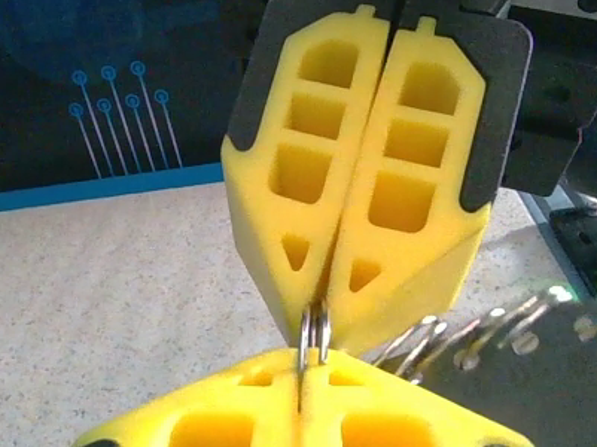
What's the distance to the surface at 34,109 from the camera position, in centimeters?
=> 69.6 cm
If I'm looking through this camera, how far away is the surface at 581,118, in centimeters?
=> 14.7 cm
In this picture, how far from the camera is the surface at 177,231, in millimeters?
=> 591 mm
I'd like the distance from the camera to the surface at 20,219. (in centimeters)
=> 67.2 cm
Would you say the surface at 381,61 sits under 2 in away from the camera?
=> No
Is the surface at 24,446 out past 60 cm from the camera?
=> No
